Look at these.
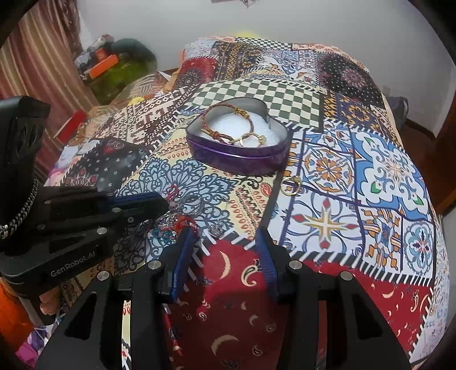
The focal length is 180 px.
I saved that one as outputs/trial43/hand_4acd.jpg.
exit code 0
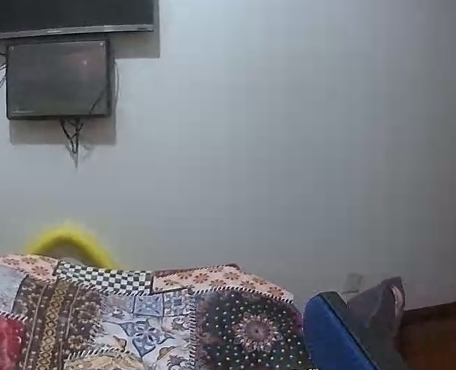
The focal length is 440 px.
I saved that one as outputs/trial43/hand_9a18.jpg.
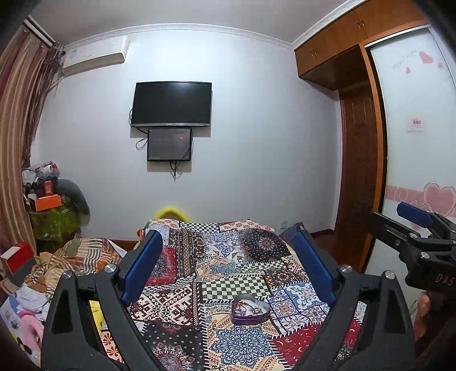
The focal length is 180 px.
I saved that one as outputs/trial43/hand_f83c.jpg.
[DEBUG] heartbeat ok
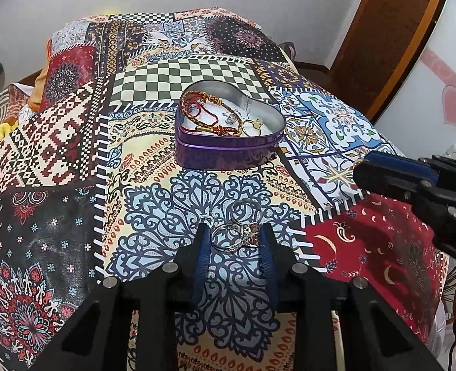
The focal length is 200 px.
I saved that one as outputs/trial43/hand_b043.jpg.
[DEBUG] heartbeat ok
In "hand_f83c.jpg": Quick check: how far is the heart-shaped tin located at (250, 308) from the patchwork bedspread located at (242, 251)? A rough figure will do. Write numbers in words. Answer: four hundred eighty-four millimetres
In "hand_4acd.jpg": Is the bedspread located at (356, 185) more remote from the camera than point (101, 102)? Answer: no
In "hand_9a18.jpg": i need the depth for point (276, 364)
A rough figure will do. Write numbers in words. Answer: eight hundred twenty-one millimetres
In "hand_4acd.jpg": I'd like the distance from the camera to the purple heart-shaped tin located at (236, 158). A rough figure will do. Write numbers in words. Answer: one hundred fifty-five millimetres
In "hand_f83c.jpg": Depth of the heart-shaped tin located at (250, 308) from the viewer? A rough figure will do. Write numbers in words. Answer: three hundred sixty-seven millimetres
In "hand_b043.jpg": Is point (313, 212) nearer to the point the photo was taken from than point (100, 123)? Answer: yes
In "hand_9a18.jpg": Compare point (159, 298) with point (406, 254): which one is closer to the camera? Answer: point (159, 298)
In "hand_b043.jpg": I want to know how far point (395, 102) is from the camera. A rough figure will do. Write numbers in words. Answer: seven hundred ninety-one millimetres
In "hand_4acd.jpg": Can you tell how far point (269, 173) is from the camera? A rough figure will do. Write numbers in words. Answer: one hundred sixty-nine millimetres
